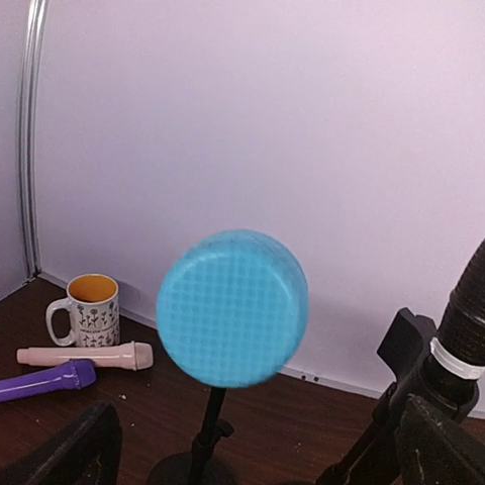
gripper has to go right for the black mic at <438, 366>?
Yes.
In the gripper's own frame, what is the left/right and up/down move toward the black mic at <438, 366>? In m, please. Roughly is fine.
The in-plane displacement from the gripper axis to the black mic at <438, 366> amounts to 0.10 metres right and 0.04 metres down.
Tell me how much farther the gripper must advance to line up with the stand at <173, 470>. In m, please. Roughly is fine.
Along the tool axis, the stand at <173, 470> sits beyond the tool tip by 0.15 metres.
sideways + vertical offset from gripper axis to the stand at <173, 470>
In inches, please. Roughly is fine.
To line the gripper up with the stand at <173, 470> in its own frame, it should move 4 inches left and 13 inches down.
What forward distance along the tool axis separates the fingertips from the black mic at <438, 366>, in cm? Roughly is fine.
Measured along the approach axis, the fingertips are short of the black mic at <438, 366> by 6 centimetres.
